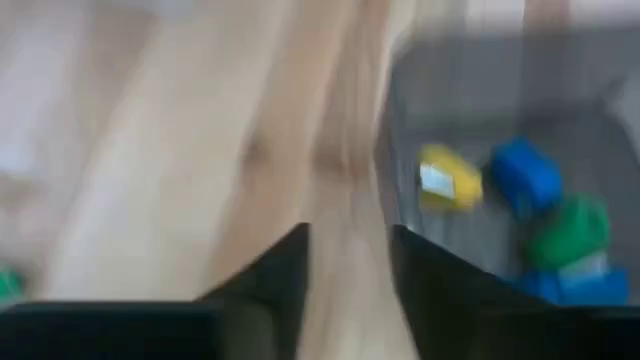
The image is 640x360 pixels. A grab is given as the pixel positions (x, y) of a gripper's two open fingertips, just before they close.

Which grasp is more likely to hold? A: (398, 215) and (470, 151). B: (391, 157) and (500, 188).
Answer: A

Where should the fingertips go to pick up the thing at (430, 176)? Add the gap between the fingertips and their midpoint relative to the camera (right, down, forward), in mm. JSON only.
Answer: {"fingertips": [[414, 216], [461, 158]], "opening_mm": 51, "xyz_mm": [75, 3, 205]}

